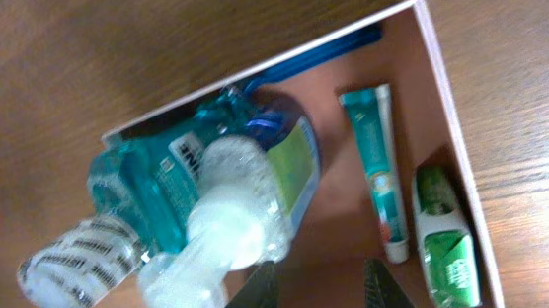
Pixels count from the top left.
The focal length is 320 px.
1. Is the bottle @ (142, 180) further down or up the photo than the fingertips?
Up.
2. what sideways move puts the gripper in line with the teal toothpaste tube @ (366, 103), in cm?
Right: 3.8 cm.
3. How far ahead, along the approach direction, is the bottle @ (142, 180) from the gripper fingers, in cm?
About 6.5 cm.
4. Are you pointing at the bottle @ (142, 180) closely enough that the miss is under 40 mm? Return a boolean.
False
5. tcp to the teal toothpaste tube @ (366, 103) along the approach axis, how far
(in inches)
About 6.2 in.
